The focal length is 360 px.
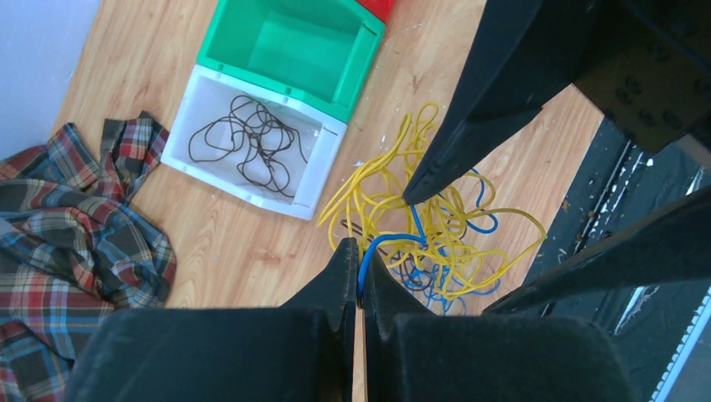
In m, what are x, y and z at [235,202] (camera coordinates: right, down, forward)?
(-0.169, -0.003, 0.482)

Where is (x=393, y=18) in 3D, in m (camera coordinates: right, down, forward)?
(0.039, -0.227, 0.439)

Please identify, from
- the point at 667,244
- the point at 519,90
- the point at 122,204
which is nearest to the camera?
the point at 667,244

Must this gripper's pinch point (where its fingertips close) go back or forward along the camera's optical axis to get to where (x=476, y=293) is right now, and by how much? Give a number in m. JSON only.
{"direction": "forward", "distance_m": 0.259}

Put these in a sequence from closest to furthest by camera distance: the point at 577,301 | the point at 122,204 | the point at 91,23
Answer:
the point at 577,301, the point at 122,204, the point at 91,23

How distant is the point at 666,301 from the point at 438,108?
1.016 feet

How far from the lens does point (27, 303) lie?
465 millimetres

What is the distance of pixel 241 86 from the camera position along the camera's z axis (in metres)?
0.396

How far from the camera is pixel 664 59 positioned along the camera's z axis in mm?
94

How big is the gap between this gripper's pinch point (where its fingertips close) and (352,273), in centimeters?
4.3

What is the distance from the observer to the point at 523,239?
0.399 meters

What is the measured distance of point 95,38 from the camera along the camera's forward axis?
0.542 meters

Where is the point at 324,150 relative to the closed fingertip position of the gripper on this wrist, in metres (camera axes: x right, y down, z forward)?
(-0.042, -0.081, 0.264)

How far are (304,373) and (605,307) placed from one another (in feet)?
1.452

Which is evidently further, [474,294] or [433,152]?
[474,294]

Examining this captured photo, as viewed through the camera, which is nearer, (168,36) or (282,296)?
(282,296)

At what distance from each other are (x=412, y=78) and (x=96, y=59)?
0.480 meters

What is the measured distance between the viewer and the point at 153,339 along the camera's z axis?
1.27 inches

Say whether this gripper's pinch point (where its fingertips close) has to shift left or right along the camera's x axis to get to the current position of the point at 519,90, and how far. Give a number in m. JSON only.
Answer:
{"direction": "right", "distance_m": 0.050}

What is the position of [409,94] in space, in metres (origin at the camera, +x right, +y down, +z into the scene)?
(0.057, -0.132, 0.432)

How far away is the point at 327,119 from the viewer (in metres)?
0.402

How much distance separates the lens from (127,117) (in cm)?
52.5

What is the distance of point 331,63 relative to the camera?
453 millimetres

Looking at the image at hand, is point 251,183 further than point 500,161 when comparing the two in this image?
Yes

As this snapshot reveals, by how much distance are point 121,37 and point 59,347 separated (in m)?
0.446

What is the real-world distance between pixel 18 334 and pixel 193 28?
0.465 meters

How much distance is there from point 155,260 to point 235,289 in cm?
11.8
